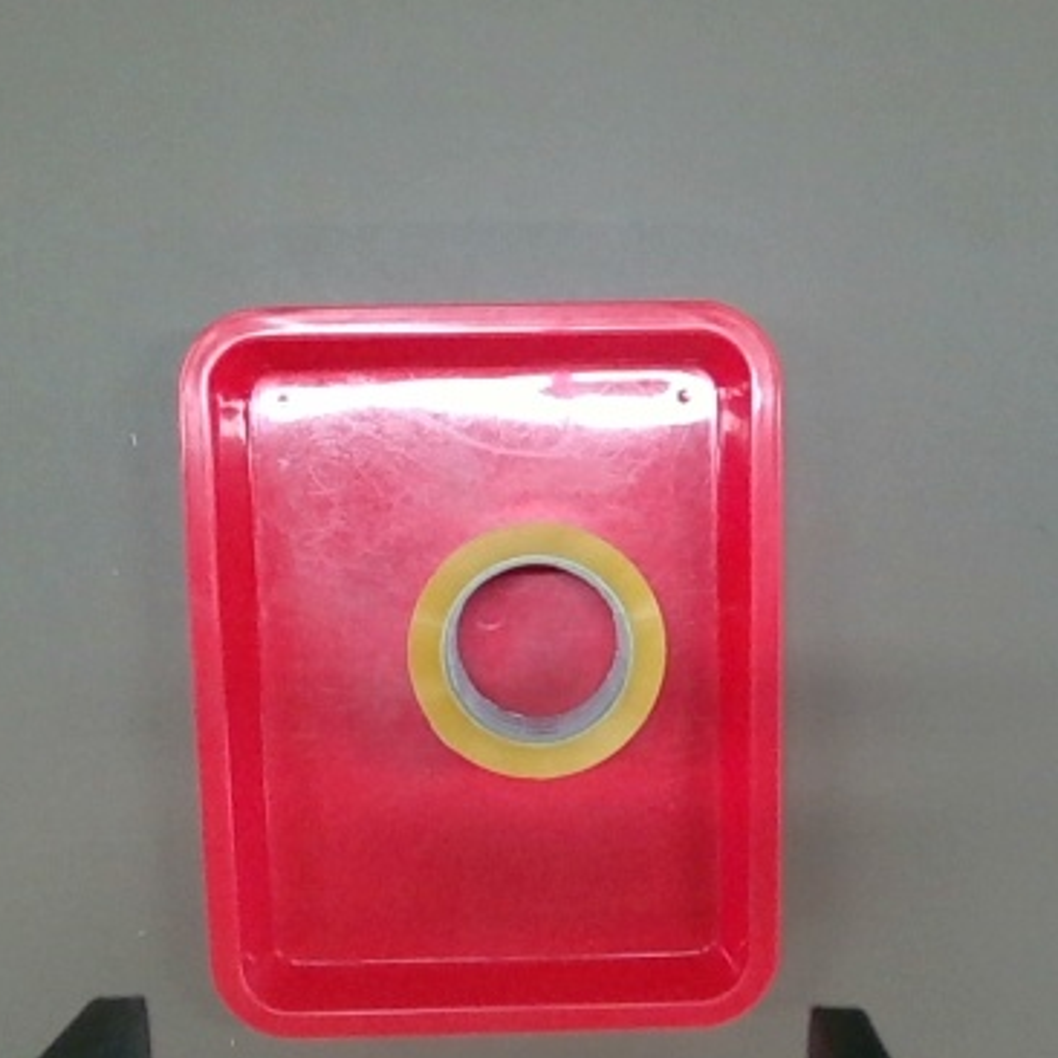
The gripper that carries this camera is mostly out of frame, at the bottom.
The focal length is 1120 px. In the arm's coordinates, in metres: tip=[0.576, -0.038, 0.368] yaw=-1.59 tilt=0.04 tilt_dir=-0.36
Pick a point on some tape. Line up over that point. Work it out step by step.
Tape: pixel (513, 744)
Where the gripper would land: (522, 690)
Error right in the image ≈ -0.004 m
Error up in the image ≈ -0.016 m
Image right, in the arm's axes = (cos(yaw), sin(yaw)) = (cos(-1.59), sin(-1.59)) = (-0.019, -1.000)
Image up, in the arm's axes = (-sin(yaw), cos(yaw)) = (1.000, -0.019)
Move = error right · image right + error up · image up = -0.004 · (-0.019, -1.000) + (-0.016) · (1.000, -0.019) = (-0.016, 0.004) m
Target = tip + move = (0.576, -0.038) + (-0.016, 0.004) = (0.560, -0.034) m
Distance to move = √((-0.016)² + 0.004²) = 0.016 m
Already lined up (within 0.02 m)? 0.016 < 0.02, so yes
